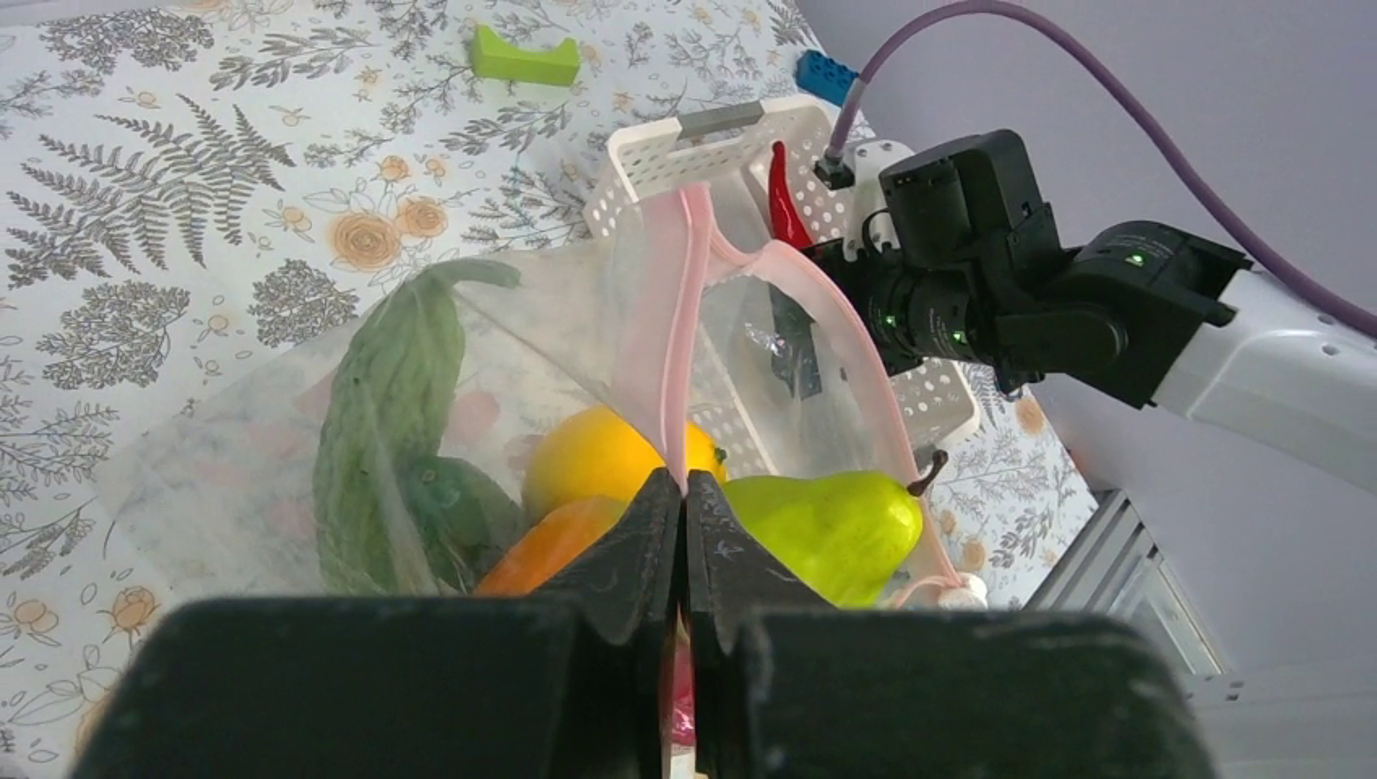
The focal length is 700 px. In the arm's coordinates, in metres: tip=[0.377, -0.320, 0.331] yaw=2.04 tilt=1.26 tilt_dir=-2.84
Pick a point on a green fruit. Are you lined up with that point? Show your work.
Green fruit: pixel (833, 523)
Spot straight below the gripper: (438, 589)
Error right in the image ~ 0.075 m
Error up in the image ~ 0.004 m
Image right, in the arm's axes = (cos(yaw), sin(yaw)) = (cos(2.04), sin(2.04)) = (-0.452, 0.892)
Image up, in the arm's axes = (-sin(yaw), cos(yaw)) = (-0.892, -0.452)
Move = error right * image right + error up * image up = 0.075 * (-0.452, 0.892) + 0.004 * (-0.892, -0.452) = (-0.037, 0.065) m
Target = tip + move = (0.377, -0.320) + (-0.037, 0.065) = (0.340, -0.255) m
Distance to move = sqrt((-0.037)**2 + 0.065**2) = 0.075 m
Lined up (within 0.02 m)? 0.075 >= 0.02, so no
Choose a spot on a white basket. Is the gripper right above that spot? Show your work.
White basket: pixel (666, 154)
Spot straight below the gripper: (438, 589)
Error right in the image ~ 0.112 m
Error up in the image ~ 0.307 m
Image right, in the arm's axes = (cos(yaw), sin(yaw)) = (cos(2.04), sin(2.04)) = (-0.452, 0.892)
Image up, in the arm's axes = (-sin(yaw), cos(yaw)) = (-0.892, -0.452)
Move = error right * image right + error up * image up = 0.112 * (-0.452, 0.892) + 0.307 * (-0.892, -0.452) = (-0.324, -0.039) m
Target = tip + move = (0.377, -0.320) + (-0.324, -0.039) = (0.053, -0.359) m
Distance to move = sqrt((-0.324)**2 + (-0.039)**2) = 0.326 m
Lined up (within 0.02 m)? 0.326 >= 0.02, so no
